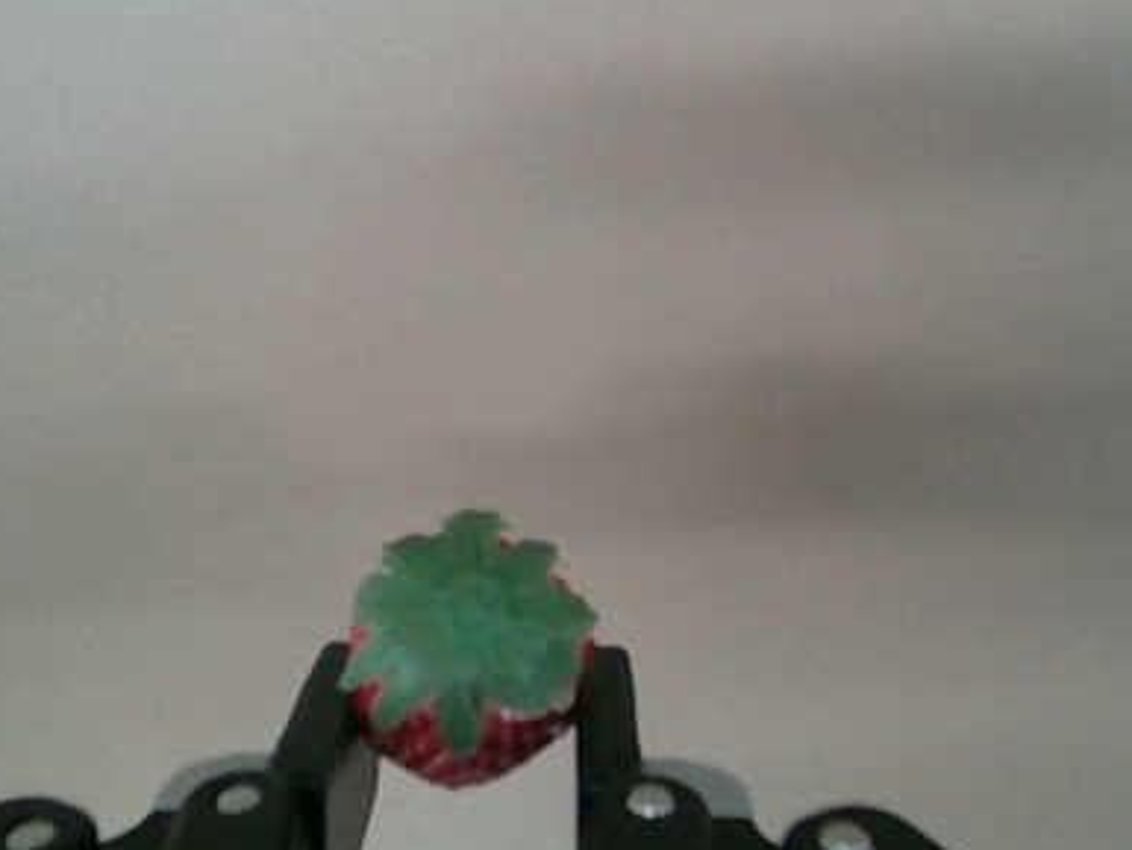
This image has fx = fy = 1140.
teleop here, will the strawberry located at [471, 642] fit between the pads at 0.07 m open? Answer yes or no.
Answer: Yes.
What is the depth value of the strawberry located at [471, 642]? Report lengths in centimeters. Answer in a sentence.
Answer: The z-distance from the camera to the strawberry located at [471, 642] is 14 cm.
